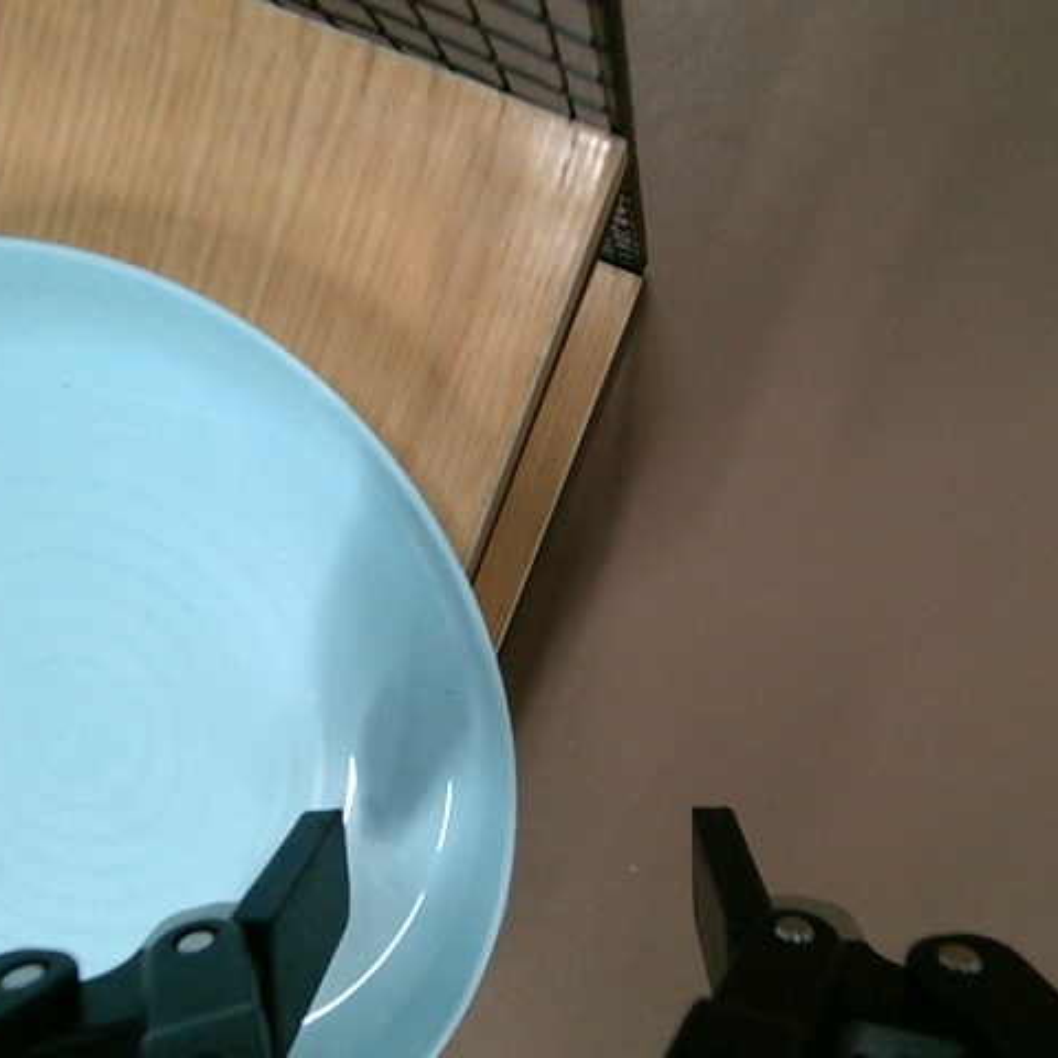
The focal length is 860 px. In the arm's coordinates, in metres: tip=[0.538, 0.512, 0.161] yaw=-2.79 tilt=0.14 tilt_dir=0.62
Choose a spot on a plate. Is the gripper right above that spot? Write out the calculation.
Plate: pixel (128, 662)
Spot straight below the gripper: (517, 842)
Error right in the image: about -0.079 m
Error up in the image: about 0.033 m
Image right, in the arm's axes = (cos(yaw), sin(yaw)) = (cos(-2.79), sin(-2.79)) = (-0.939, -0.344)
Image up, in the arm's axes = (-sin(yaw), cos(yaw)) = (0.344, -0.939)
Move = error right * image right + error up * image up = -0.079 * (-0.939, -0.344) + 0.033 * (0.344, -0.939) = (0.086, -0.004) m
Goal = tip + move = (0.538, 0.512) + (0.086, -0.004) = (0.624, 0.508) m
Distance to move = sqrt(0.086^2 + (-0.004)^2) = 0.086 m
Lined up (within 0.02 m)? 0.086 >= 0.02, so no
